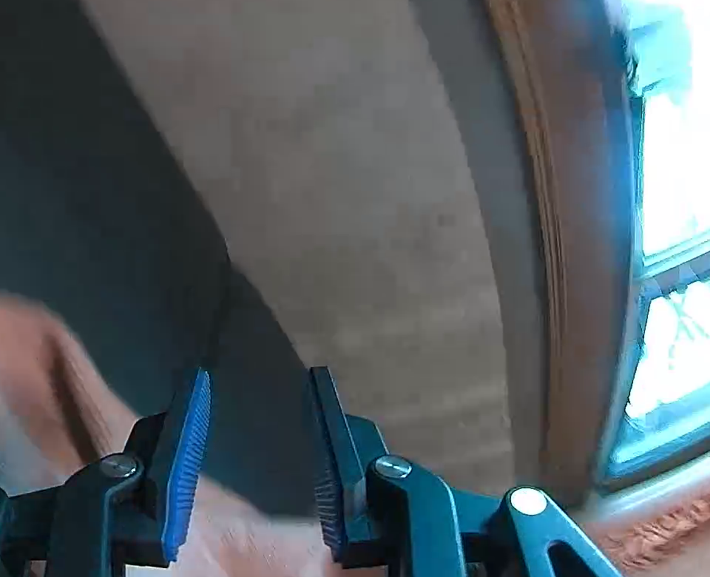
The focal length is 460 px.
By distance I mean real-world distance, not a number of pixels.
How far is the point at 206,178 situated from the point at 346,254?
0.18 meters

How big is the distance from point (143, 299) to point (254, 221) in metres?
0.21

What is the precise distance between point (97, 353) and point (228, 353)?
16.9 centimetres

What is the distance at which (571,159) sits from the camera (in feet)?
1.57

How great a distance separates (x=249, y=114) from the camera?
1.372 feet

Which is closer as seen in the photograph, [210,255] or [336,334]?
[210,255]

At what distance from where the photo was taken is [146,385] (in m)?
0.28

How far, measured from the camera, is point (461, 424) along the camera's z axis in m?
0.79

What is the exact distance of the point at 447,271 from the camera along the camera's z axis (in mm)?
562

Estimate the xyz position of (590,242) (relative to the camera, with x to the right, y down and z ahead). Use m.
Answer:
(0.321, -0.053, 0.556)

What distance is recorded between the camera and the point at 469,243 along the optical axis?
54.0 cm

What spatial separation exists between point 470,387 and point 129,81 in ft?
2.10

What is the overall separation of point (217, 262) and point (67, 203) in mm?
196

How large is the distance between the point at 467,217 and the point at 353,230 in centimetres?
13.3

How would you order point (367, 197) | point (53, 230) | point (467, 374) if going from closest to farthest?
point (53, 230), point (367, 197), point (467, 374)

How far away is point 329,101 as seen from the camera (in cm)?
41.8

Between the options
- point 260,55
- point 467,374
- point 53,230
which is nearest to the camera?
point 53,230

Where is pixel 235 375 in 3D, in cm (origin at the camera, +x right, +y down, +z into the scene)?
(-10.9, 8.2, 41.0)

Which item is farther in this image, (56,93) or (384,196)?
(384,196)

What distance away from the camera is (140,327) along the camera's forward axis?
0.959 feet

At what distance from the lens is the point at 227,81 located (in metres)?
0.39

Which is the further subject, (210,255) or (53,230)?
(210,255)

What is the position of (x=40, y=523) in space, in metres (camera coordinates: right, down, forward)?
(-0.052, 0.044, 0.058)
